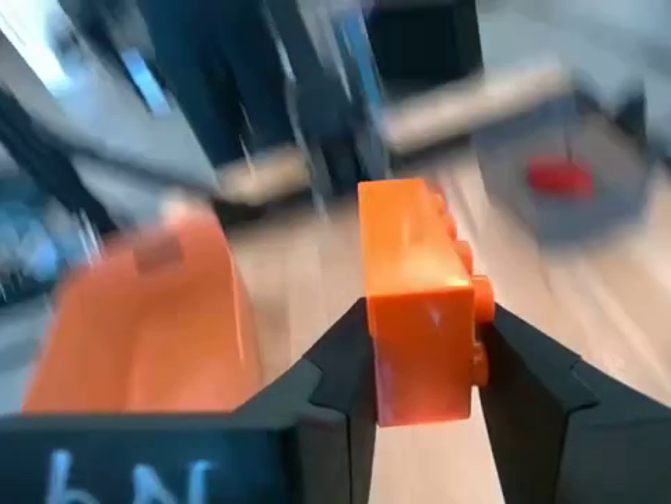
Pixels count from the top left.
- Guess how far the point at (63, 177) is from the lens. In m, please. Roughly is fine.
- 0.61 metres
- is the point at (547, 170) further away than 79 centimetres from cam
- Nope
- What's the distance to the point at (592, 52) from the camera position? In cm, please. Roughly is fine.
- 235 centimetres
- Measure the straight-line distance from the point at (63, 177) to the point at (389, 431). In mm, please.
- 516 millimetres
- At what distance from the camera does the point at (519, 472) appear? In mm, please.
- 72 millimetres
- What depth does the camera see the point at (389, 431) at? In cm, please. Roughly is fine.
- 39 centimetres
